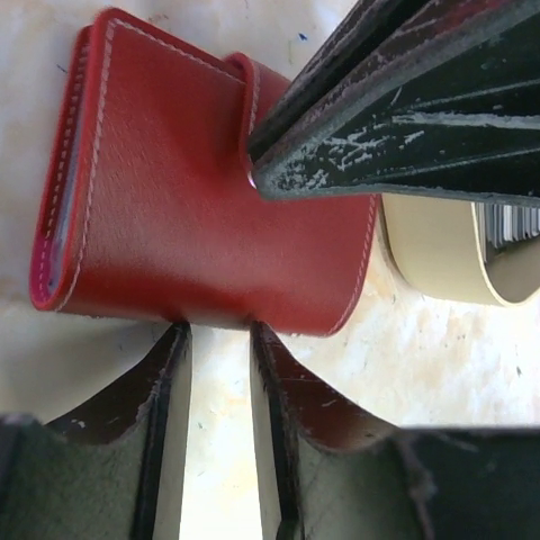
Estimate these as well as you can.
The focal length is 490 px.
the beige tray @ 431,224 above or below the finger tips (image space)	Above
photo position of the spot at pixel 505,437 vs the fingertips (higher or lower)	Lower
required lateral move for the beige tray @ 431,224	Right
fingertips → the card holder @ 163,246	39 millimetres
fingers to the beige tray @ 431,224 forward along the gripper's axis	53 millimetres
